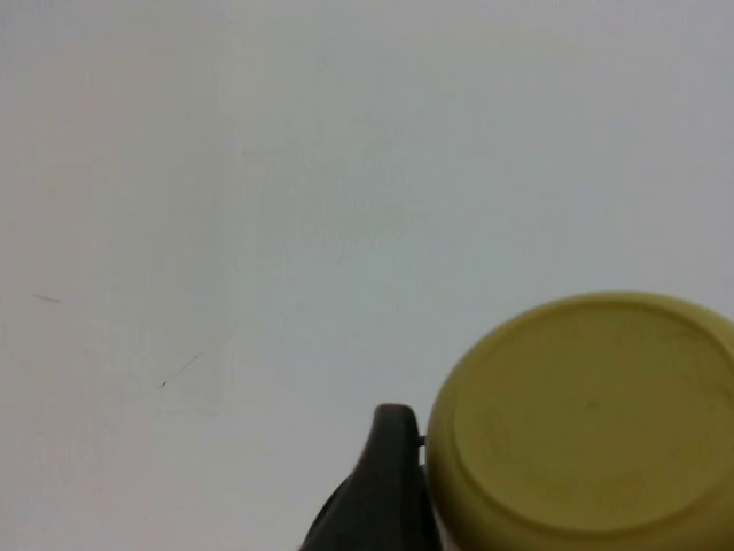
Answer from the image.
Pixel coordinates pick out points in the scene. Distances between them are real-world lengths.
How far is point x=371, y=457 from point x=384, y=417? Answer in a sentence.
In the real scene, point x=371, y=457 and point x=384, y=417 are separated by 0.014 meters, point to point.

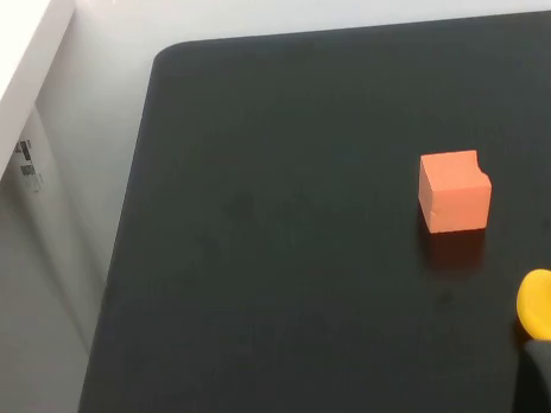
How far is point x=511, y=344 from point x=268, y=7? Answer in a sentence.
In the real scene, point x=511, y=344 and point x=268, y=7 are separated by 0.426 meters, point to point.

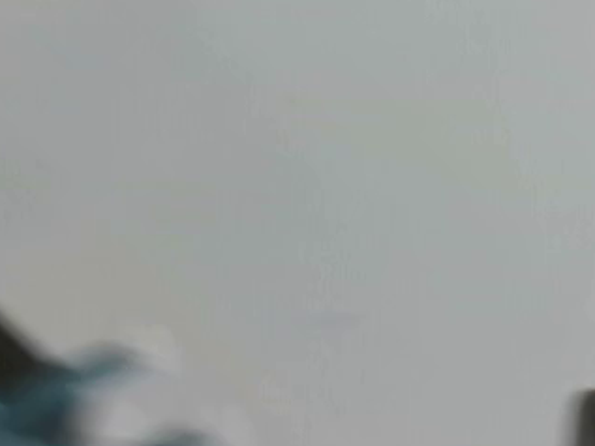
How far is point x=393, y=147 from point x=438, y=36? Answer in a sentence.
In the real scene, point x=393, y=147 and point x=438, y=36 are separated by 0.076 meters, point to point.

